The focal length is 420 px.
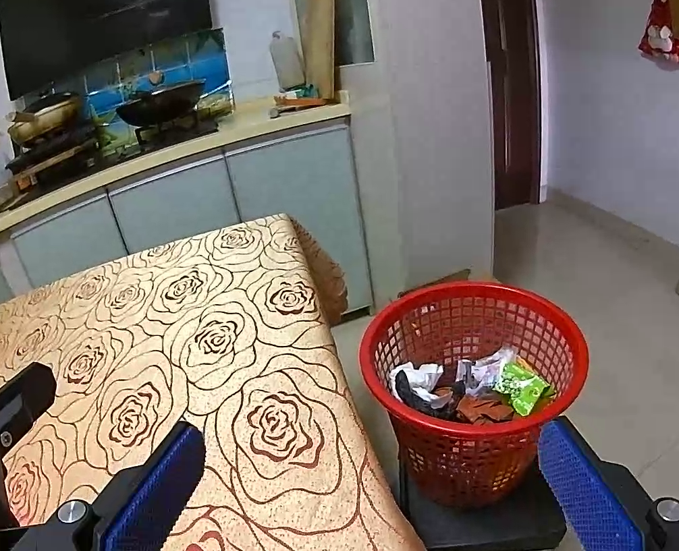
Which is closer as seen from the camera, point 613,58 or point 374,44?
point 374,44

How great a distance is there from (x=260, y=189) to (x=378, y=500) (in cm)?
107.9

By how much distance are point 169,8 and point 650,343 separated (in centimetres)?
211.5

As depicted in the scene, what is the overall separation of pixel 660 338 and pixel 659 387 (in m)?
0.261

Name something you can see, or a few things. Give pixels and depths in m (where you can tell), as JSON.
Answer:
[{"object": "bright green packet", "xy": [520, 386], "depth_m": 0.355}, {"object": "red mesh basket", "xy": [474, 380]}, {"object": "dark flat block", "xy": [483, 524], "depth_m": 0.360}]

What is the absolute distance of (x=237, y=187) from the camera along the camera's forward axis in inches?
46.20

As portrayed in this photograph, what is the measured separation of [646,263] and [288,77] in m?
1.768

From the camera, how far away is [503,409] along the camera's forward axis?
349mm

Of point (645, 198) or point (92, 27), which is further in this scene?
point (645, 198)

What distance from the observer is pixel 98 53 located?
1.206 meters

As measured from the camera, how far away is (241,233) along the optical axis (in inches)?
25.67

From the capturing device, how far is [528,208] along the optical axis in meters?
2.229

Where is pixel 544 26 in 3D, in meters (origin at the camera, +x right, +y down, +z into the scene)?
(1.094, -1.425, 1.808)

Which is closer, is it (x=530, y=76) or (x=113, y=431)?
(x=113, y=431)

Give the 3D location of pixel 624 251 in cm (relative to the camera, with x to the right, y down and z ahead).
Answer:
(136.6, -14.3, 166.4)

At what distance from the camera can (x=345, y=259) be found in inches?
55.14

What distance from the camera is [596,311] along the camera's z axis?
133.4 centimetres

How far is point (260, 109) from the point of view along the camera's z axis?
1.428 meters
